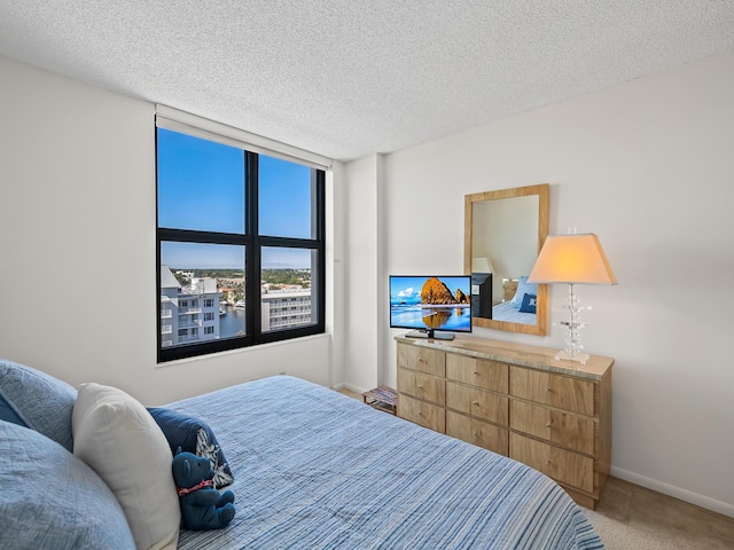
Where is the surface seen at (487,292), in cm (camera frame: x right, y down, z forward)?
(101, 15, 293)

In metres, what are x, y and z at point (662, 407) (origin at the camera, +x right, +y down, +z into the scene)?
(1.82, 0.82, 2.18)

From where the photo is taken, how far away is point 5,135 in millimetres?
2035

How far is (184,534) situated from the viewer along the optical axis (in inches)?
41.1

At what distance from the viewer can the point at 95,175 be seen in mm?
2354

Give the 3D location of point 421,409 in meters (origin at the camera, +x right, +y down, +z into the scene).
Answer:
(0.43, 1.08, 2.81)

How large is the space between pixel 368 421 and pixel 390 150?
2727 millimetres

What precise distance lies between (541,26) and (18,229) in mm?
3103

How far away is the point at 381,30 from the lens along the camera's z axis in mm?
1781

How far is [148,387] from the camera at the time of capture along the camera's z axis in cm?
260

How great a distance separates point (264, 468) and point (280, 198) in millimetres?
2773

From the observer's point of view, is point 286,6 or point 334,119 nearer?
point 286,6

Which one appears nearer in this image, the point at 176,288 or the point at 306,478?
the point at 306,478

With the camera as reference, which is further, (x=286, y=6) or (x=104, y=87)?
(x=104, y=87)

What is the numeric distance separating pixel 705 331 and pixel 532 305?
96 cm

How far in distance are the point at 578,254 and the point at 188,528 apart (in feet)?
7.42

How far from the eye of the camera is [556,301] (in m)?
2.59

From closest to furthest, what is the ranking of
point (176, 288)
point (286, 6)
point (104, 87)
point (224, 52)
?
point (286, 6), point (224, 52), point (104, 87), point (176, 288)

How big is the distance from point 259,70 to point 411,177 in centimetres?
178

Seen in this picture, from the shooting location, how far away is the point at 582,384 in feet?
6.69

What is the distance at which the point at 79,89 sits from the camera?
229 cm

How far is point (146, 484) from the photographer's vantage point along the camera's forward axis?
962 mm

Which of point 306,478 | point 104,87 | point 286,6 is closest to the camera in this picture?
point 306,478
